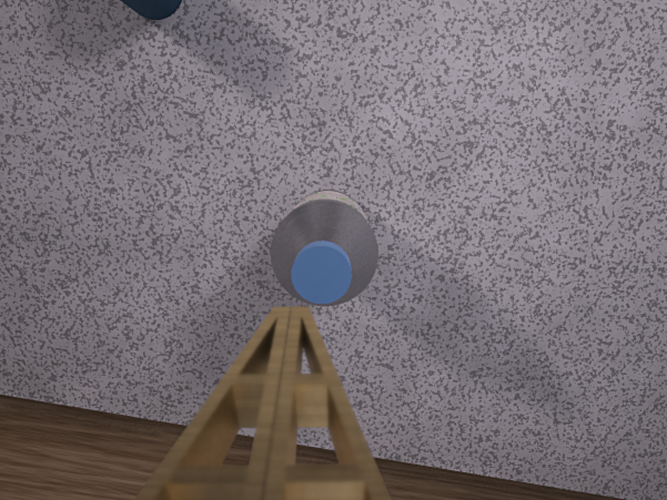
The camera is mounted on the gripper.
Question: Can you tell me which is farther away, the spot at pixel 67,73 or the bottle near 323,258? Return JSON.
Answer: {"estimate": "spot at pixel 67,73"}

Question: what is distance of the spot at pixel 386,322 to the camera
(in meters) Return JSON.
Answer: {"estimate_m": 0.361}

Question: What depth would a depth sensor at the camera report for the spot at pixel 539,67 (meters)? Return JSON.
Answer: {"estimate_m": 0.316}

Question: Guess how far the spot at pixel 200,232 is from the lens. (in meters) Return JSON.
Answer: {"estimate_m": 0.346}

